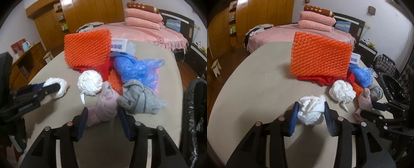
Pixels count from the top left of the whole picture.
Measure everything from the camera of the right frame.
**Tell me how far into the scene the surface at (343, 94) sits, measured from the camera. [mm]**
150 mm.

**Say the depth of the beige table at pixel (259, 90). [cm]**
15.4 cm.

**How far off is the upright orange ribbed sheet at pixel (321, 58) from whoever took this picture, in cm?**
16.8 cm.

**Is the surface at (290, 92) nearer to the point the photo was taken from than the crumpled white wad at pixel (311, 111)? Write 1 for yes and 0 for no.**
0

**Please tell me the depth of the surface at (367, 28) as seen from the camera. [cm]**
121.7 cm.

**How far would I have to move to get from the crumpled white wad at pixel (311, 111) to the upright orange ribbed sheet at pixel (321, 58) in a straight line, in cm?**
12.0 cm.

